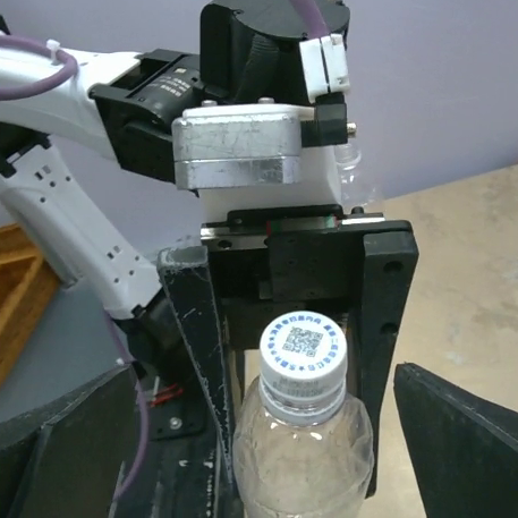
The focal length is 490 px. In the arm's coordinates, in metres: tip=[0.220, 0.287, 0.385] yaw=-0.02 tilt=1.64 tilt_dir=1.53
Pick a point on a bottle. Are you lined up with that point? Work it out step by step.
Bottle: at (302, 433)
Spot straight below the gripper: (293, 432)
Offset right in the picture: about 0.001 m
Offset up in the picture: about 0.002 m
Picture right, in the arm's axes = (cos(yaw), sin(yaw)) = (cos(-0.02), sin(-0.02)) = (1.000, -0.020)
Picture up, in the arm's axes = (-sin(yaw), cos(yaw)) = (0.020, 1.000)
Move = offset right * picture right + offset up * picture up = 0.001 * (1.000, -0.020) + 0.002 * (0.020, 1.000) = (0.001, 0.002) m
New position = tip + move = (0.220, 0.287) + (0.001, 0.002) = (0.221, 0.289) m
Length of the move = sqrt(0.001^2 + 0.002^2) = 0.002 m
Lined up (within 0.02 m)? 0.002 < 0.02, so yes
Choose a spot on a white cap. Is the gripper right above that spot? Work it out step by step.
White cap: at (302, 339)
Spot straight below the gripper: (293, 432)
Offset right in the picture: about 0.010 m
Offset up in the picture: about 0.018 m
Picture right, in the arm's axes = (cos(yaw), sin(yaw)) = (cos(-0.02), sin(-0.02)) = (1.000, -0.020)
Picture up, in the arm's axes = (-sin(yaw), cos(yaw)) = (0.020, 1.000)
Move = offset right * picture right + offset up * picture up = 0.010 * (1.000, -0.020) + 0.018 * (0.020, 1.000) = (0.010, 0.018) m
New position = tip + move = (0.220, 0.287) + (0.010, 0.018) = (0.230, 0.305) m
Length of the move = sqrt(0.010^2 + 0.018^2) = 0.021 m
Lined up (within 0.02 m)? 0.021 >= 0.02, so no
